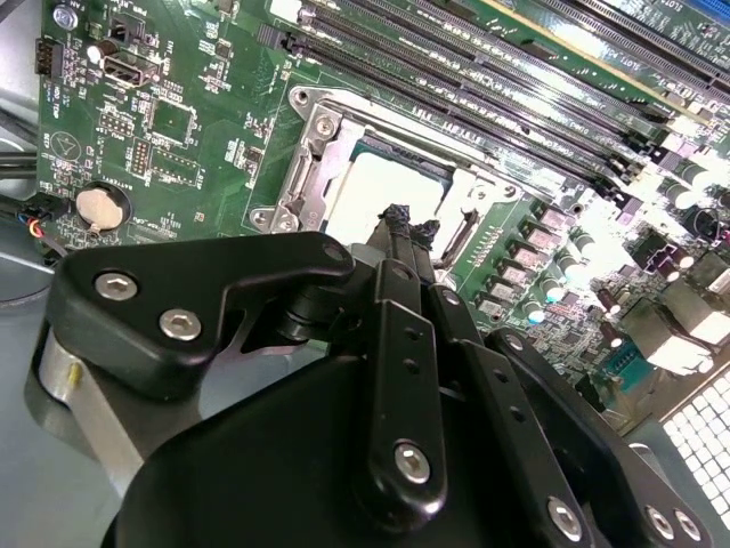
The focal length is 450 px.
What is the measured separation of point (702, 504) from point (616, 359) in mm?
73

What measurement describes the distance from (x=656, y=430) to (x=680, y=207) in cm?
10.9

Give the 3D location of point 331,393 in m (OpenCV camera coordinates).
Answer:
(-0.005, 0.021, 0.078)

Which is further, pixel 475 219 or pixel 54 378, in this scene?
pixel 475 219

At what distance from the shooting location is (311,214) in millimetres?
193

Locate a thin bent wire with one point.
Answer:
[461,236]

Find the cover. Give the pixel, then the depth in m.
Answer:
[342, 112], 0.174 m

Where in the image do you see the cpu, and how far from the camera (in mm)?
(366, 188), 186 mm

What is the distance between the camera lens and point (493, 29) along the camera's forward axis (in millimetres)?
157

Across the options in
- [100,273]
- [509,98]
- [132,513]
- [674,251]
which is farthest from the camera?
[674,251]

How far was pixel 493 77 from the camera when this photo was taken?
0.545 ft

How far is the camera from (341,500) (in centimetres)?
6.1

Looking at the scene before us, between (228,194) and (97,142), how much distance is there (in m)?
0.057

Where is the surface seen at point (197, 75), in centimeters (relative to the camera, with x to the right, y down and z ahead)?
(-6.3, -7.5, 17.2)

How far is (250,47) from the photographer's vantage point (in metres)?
0.166

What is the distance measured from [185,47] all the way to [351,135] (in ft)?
0.227

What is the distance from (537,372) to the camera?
0.360 feet

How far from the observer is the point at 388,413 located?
0.224 feet

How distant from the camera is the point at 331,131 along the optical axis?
175mm

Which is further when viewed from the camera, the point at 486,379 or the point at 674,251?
the point at 674,251
